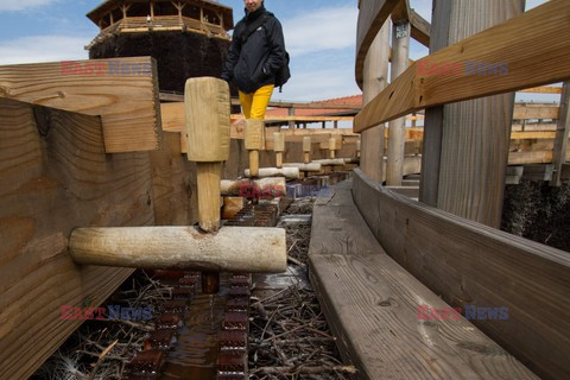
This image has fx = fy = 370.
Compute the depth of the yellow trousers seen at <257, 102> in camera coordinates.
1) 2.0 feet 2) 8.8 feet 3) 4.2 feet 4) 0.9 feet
2)
